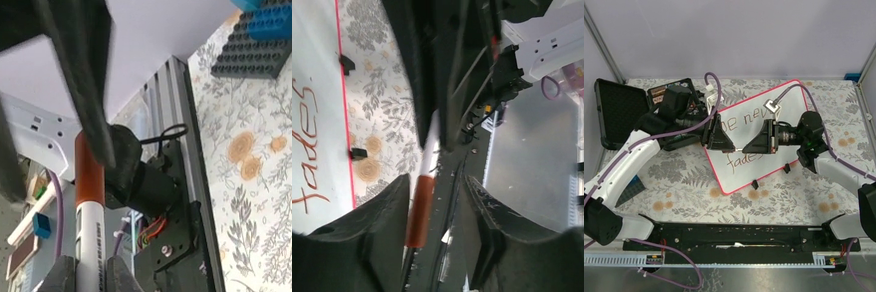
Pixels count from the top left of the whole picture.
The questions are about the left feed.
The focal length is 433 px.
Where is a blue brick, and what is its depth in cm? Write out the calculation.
Position in the image: (265, 30)
Opposite edges: (275, 6), (277, 38)
Apparent span = √((277 − 275)² + (38 − 6)²) = 32 px
Real span ≈ 3.8 cm
Depth = focal length × real span ÷ apparent span = 433 × 3.8 ÷ 32 = 51.4 cm
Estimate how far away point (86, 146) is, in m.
0.178
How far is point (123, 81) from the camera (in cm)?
81.5
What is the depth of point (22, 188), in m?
0.158
